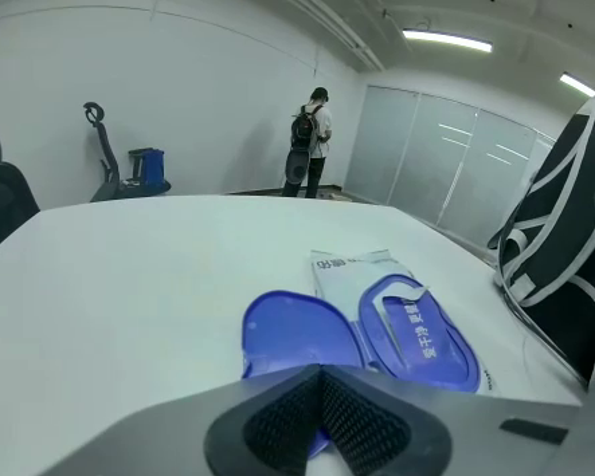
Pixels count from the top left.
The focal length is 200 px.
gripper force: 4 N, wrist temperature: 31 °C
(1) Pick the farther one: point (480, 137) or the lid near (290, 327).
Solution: point (480, 137)
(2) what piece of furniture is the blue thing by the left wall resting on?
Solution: it's resting on the seat of a black office chair.
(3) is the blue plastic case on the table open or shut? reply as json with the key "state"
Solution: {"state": "open"}
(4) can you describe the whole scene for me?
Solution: a gripper is reaching over a white table that has a blue plastic case and a white packet with printed writing on it. a black and grey bag sits at the right edge, and behind the table someone wearing a backpack stands near the wall. the room has white walls, frosted glass panels and bright strip lights on the ceiling.
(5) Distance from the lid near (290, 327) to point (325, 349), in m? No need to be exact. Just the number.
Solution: 0.03
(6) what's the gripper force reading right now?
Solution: 4 N
